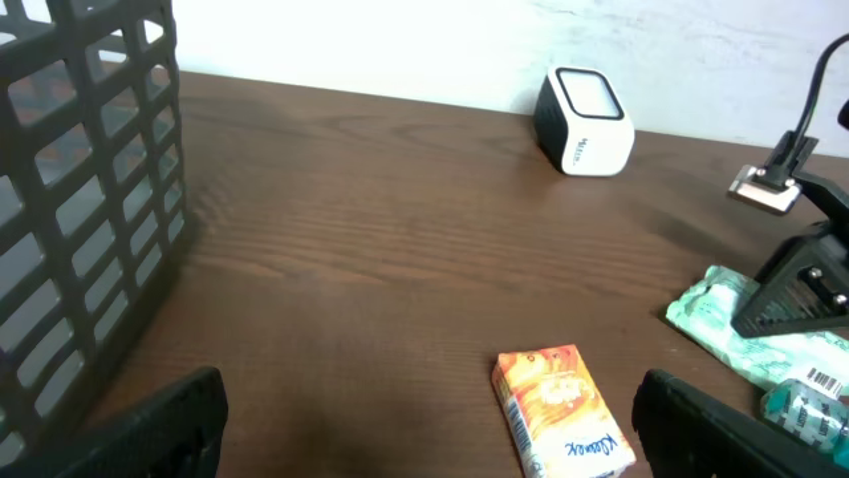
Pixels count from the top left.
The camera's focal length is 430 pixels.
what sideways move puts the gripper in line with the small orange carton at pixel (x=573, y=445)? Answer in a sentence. Seen from the wrist camera, the small orange carton is offset from the fingertips by 7.8 cm right.
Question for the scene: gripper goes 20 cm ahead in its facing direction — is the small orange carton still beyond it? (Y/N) N
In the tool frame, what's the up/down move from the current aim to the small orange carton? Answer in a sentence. On the wrist cam picture, the small orange carton is away from where the fingers aim, vertically, by 12.5 cm down.
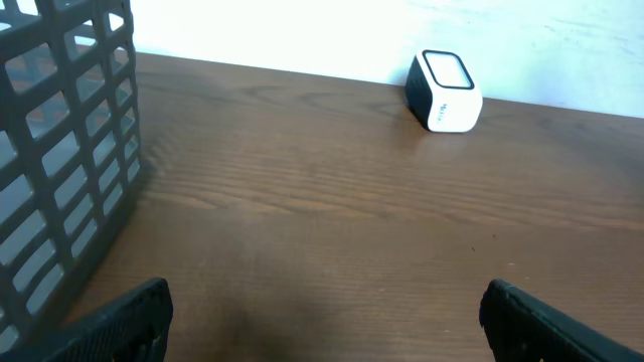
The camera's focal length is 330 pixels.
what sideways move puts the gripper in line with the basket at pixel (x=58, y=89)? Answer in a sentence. Seen from the wrist camera, the basket is offset from the fingertips by 12.8 cm left.
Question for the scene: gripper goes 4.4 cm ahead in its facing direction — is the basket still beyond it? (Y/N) Y
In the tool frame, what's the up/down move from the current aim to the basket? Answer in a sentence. On the wrist cam picture, the basket is away from where the fingers aim, vertically, by 4.3 cm up.
